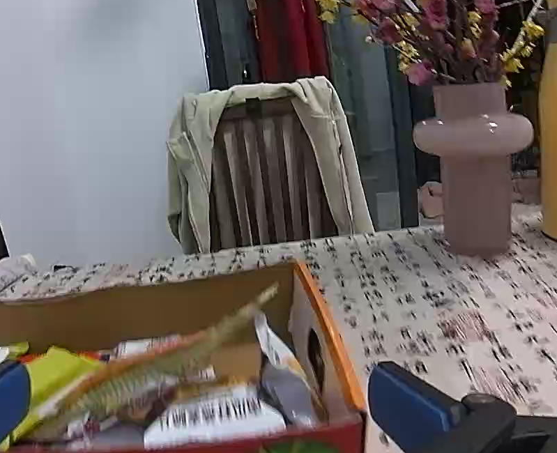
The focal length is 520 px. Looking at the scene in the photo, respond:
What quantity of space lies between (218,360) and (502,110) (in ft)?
1.526

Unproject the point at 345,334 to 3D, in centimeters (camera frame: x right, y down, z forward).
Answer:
(5.9, 9.3, 44.2)

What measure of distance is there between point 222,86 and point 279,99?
0.657 m

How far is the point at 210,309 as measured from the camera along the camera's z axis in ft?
1.410

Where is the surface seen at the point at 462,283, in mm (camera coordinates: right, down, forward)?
(191, 57, 510)

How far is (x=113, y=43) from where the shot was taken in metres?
1.801

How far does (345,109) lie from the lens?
2.241m

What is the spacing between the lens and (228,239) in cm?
146.1

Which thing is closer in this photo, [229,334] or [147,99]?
[229,334]

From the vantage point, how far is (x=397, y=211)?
2.248 m

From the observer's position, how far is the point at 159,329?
1.412 ft

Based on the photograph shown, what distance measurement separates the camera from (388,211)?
226.1cm

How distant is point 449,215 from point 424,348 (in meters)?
0.249

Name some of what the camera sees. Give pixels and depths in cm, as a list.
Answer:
- white barcode packet (215, 415): 22.4 cm

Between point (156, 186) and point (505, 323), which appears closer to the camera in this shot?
point (505, 323)

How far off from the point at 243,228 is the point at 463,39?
996 millimetres

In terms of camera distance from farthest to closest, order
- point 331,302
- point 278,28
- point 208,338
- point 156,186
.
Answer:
point 156,186, point 278,28, point 331,302, point 208,338

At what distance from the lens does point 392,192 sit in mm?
2226
